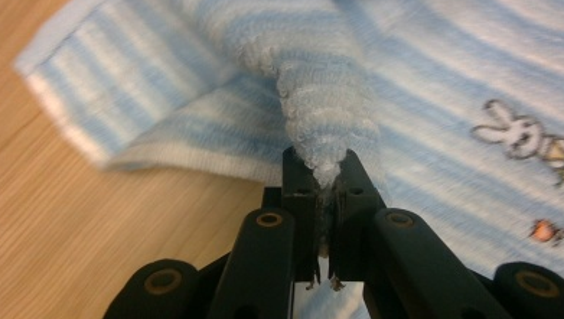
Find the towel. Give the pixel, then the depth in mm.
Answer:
[443, 80], 144 mm

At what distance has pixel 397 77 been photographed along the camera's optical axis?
147 mm

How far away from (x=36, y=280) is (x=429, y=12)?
235mm

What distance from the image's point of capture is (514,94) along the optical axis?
0.459 feet

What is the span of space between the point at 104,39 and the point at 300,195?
0.15 m

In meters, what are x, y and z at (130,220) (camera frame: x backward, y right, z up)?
(-0.156, -0.075, -0.030)

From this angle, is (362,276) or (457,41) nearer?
(362,276)

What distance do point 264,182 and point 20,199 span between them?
13.1 cm

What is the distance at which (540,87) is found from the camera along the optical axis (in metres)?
0.14

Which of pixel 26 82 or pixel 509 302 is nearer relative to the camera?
pixel 509 302

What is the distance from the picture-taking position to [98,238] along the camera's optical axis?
157mm

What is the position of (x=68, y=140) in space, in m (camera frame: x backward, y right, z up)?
(-0.164, -0.111, 0.010)

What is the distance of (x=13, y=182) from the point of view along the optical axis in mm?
165

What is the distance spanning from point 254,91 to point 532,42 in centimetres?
13.0

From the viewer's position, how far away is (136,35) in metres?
0.16

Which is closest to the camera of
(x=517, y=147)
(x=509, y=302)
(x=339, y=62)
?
(x=509, y=302)

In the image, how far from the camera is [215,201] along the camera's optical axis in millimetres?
152

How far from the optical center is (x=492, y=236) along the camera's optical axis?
0.14 m
